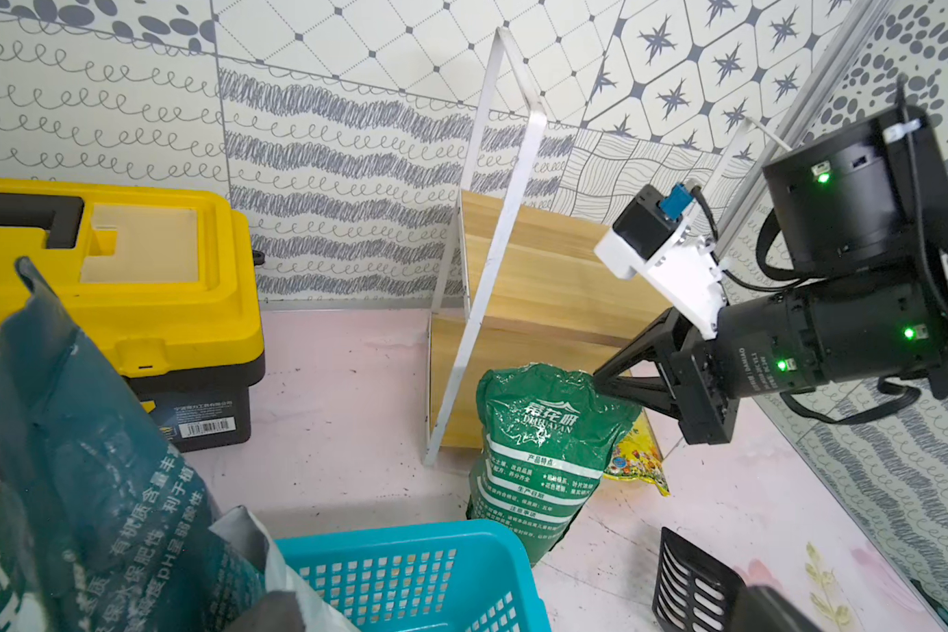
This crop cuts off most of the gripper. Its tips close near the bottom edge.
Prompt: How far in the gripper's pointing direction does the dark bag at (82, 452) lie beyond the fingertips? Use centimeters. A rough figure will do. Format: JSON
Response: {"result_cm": 5}

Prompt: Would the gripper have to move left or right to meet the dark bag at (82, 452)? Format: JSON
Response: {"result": "left"}

